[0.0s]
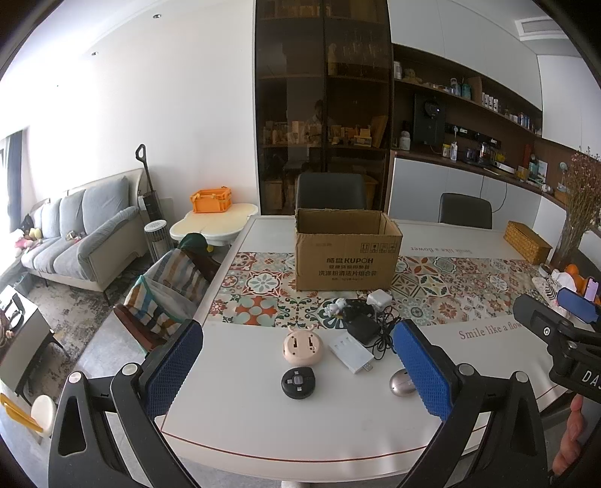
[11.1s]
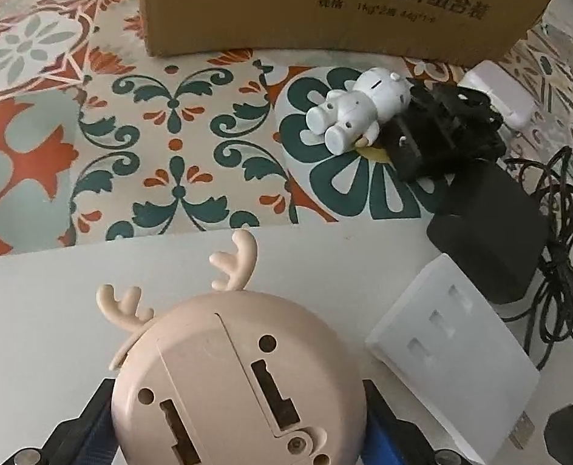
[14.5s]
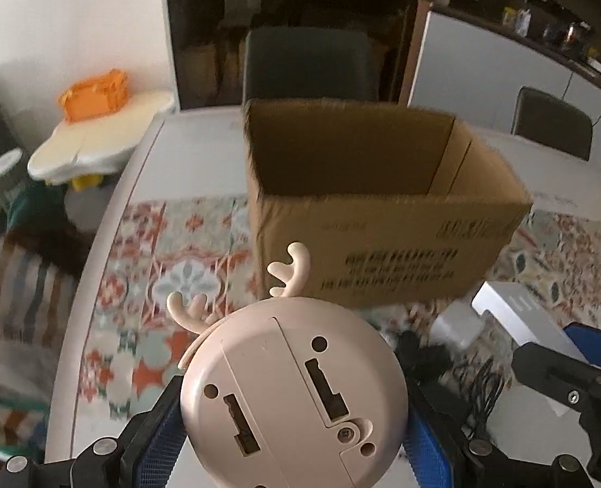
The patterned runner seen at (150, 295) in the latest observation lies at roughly thirty-two centimetres from the camera.
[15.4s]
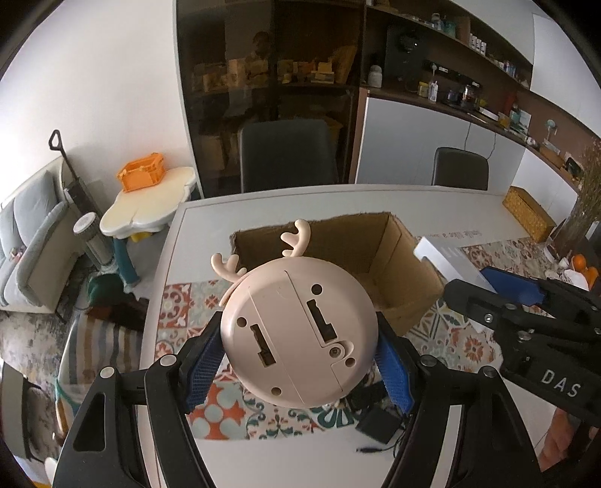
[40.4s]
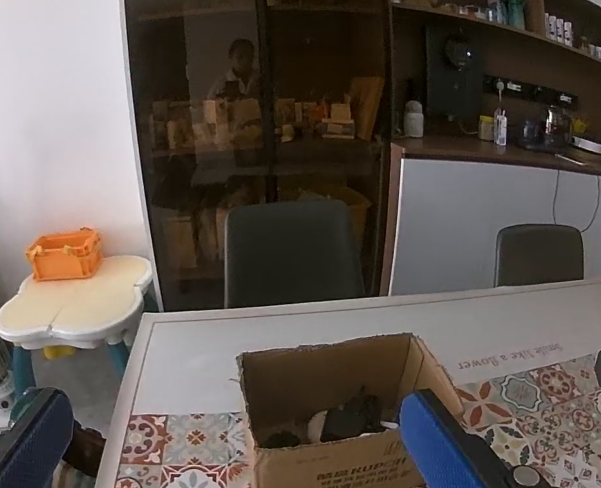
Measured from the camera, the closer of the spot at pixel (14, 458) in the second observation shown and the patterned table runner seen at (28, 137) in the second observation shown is the spot at pixel (14, 458) in the second observation shown.
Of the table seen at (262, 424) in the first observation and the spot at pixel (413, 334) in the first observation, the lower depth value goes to the spot at pixel (413, 334) in the first observation.
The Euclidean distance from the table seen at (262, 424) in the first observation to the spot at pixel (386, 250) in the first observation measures forty centimetres.
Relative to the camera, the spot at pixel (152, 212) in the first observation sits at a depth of one hundred sixty-four centimetres.
